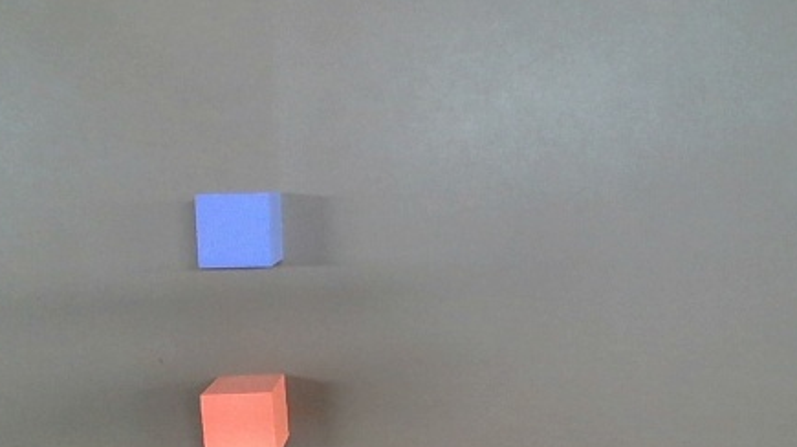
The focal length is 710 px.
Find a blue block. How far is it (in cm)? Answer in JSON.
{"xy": [239, 226], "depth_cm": 57.0}
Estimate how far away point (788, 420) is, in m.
0.638
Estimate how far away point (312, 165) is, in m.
0.622
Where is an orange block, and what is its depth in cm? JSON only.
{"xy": [242, 405], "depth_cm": 59.6}
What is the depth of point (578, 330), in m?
0.634
